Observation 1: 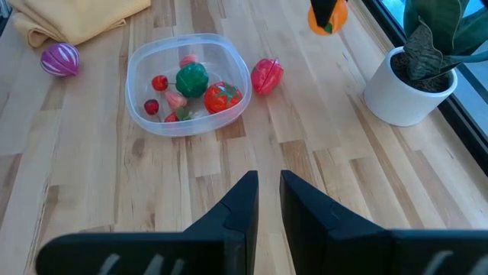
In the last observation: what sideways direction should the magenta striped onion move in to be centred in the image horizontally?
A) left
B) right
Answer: B) right
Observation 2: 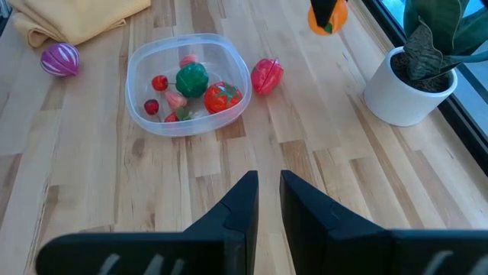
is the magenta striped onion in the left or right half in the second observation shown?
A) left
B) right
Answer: A) left
